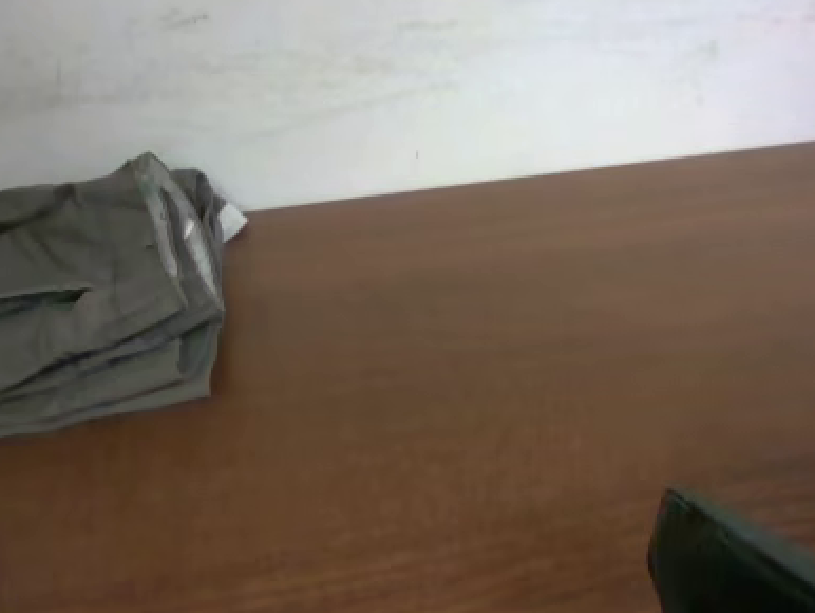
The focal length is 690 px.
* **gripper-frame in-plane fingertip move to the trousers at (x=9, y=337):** left by 19 centimetres, down by 13 centimetres
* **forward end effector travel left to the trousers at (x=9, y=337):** 28 centimetres
